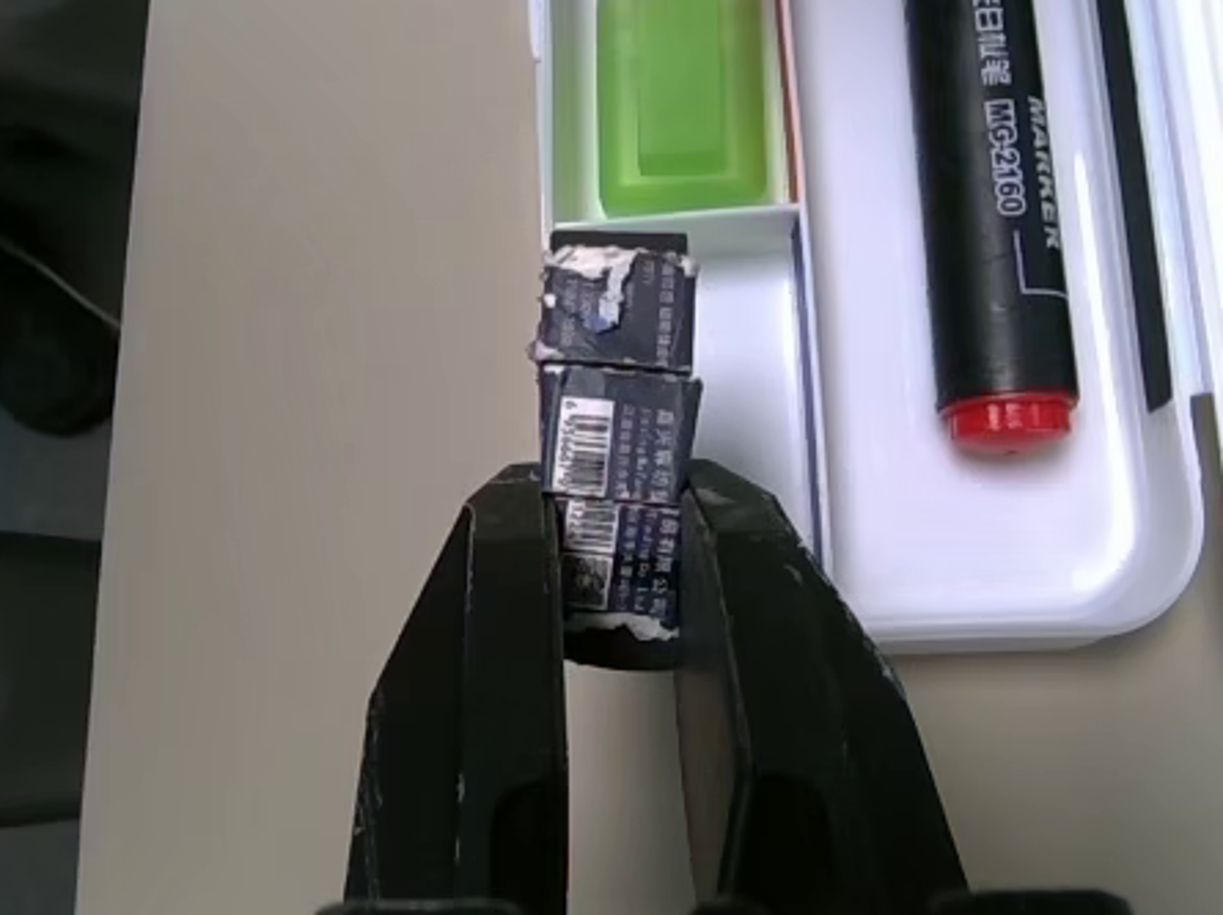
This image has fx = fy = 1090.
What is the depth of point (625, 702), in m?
0.159
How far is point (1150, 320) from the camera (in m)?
0.147
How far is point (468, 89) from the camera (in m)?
0.180
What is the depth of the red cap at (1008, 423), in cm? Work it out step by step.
True size ≈ 1.5 cm
Edge pixels: (951, 431), (1071, 415)
Size in the image = √((1071 - 951)² + (431 - 415)²) = 121 px
Depth = focal length · true size / size in the image = 1090 · 1.5 / 121 = 13.5 cm
